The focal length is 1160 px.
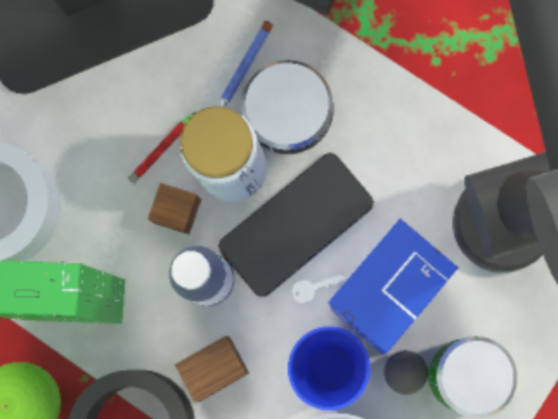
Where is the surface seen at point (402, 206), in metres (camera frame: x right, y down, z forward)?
(0.116, -0.002, 1.091)

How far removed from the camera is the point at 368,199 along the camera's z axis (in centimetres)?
108.6

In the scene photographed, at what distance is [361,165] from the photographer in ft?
3.604

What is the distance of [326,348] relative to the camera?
107.5 cm

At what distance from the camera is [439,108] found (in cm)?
110.1

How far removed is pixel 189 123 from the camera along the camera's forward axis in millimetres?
969

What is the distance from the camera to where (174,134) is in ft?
3.625

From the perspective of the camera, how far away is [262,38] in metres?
1.111

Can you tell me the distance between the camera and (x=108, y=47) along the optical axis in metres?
1.119

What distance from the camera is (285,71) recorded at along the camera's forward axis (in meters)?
1.079
